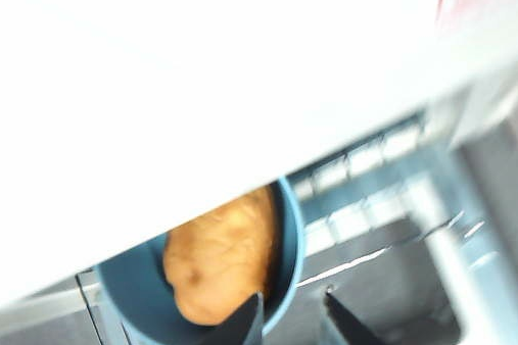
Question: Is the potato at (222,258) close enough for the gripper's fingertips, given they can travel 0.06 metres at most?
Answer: No.

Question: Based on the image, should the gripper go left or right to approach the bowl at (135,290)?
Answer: Left.

